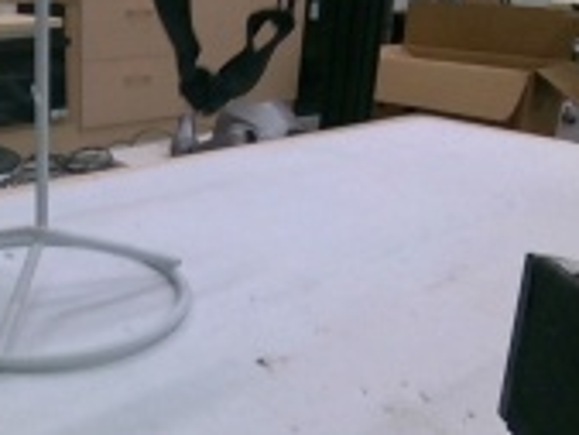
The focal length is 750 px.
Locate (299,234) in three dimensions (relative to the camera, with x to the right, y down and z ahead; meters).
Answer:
(0.004, 0.010, 0.432)

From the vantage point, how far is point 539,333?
10.1 cm

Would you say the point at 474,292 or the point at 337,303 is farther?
the point at 474,292

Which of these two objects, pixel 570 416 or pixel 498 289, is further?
pixel 498 289

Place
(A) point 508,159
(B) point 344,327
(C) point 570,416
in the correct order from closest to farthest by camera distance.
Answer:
(C) point 570,416 → (B) point 344,327 → (A) point 508,159

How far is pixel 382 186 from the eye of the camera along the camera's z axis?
21.18 inches

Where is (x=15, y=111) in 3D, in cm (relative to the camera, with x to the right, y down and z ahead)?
(-101.6, -40.1, 265.5)

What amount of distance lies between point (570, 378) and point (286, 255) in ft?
1.011

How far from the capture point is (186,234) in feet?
1.364

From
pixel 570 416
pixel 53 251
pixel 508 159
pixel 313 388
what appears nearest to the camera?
pixel 570 416

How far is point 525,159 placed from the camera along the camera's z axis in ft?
2.129

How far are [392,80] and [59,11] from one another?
1.398m

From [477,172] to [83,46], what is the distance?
2702mm

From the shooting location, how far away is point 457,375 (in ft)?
0.980

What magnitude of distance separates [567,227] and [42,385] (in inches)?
13.59

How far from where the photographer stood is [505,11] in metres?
2.471

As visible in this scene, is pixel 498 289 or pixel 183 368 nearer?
pixel 183 368

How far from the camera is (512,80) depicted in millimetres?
2140

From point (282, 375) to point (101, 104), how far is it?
9.929 ft

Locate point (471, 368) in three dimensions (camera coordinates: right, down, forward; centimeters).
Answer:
(6.7, 5.8, 30.4)

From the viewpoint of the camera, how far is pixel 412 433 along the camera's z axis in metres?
0.256

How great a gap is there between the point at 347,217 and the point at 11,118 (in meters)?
2.453

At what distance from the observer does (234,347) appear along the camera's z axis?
0.299 m
